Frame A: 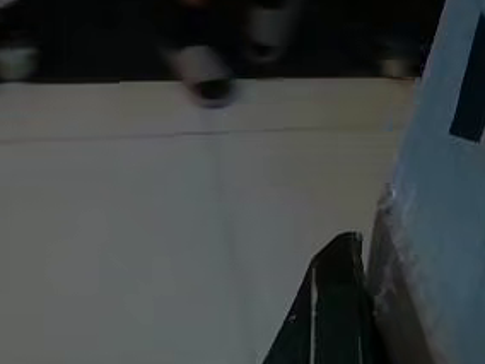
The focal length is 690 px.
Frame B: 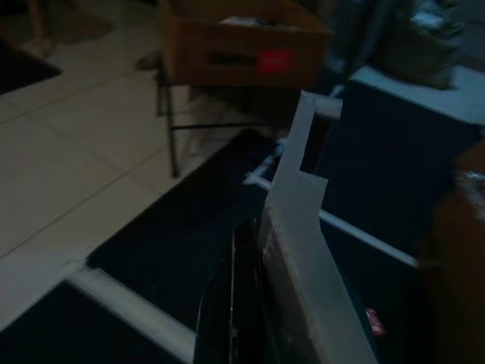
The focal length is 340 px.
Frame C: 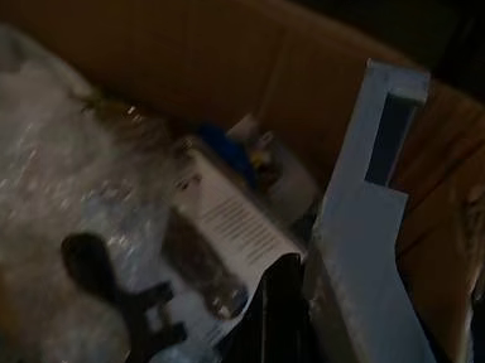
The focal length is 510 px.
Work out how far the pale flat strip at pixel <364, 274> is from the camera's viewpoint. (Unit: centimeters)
7.3cm

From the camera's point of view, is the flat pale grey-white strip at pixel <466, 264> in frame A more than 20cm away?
no

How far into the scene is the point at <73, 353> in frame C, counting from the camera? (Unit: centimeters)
22.3cm

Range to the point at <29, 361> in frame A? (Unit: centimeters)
99.7cm

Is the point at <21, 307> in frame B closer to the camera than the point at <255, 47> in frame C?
no

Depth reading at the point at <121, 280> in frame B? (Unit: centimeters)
89.3cm

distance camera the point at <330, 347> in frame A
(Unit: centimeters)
7.7cm

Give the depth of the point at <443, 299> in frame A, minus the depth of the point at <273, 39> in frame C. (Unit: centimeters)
-21.8cm

